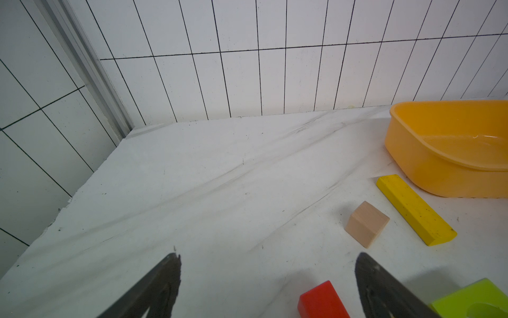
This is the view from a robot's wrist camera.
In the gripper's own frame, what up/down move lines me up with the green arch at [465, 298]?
The gripper should go 7.3 cm down.
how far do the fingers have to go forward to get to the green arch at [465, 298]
The green arch at [465, 298] is 1.9 cm ahead.
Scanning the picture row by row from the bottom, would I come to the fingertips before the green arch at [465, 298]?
No.
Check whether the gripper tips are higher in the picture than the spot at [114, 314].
Yes.
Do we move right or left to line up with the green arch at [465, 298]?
The answer is right.
